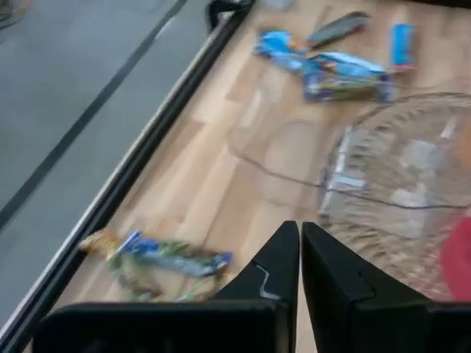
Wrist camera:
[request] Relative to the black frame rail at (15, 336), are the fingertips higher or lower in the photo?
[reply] The fingertips are higher in the photo.
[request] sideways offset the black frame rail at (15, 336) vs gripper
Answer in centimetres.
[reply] 29.0 centimeters left or so.
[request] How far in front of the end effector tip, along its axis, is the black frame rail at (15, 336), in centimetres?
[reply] Still 16.8 centimeters.
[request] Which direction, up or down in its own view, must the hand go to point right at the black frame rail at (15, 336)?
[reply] Should be down.
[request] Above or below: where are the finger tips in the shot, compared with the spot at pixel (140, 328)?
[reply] The finger tips appear above the spot at pixel (140, 328) in the shot.
